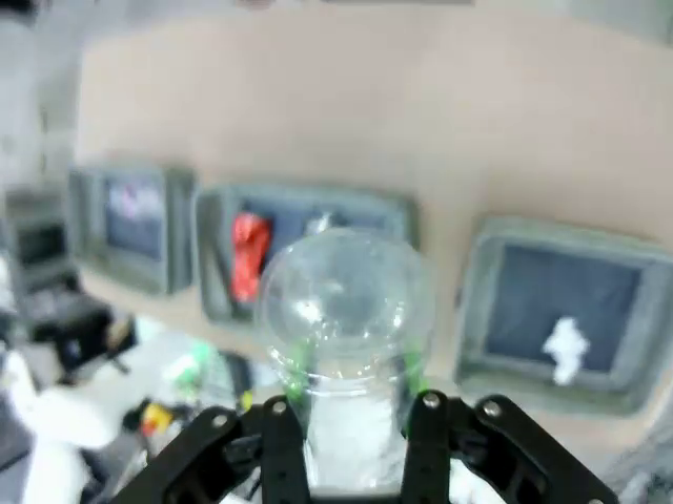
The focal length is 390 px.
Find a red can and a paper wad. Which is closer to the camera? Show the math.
Red can: at (247, 253), depth ≈ 53.8 cm
Paper wad: at (565, 348), depth ≈ 42.2 cm
Compare the depths: 42.2 < 53.8
Closer to the camera: paper wad
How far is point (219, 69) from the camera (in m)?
0.531
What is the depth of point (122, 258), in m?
0.701
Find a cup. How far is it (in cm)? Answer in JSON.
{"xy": [347, 305], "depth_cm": 10.8}
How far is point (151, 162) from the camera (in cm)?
62.1
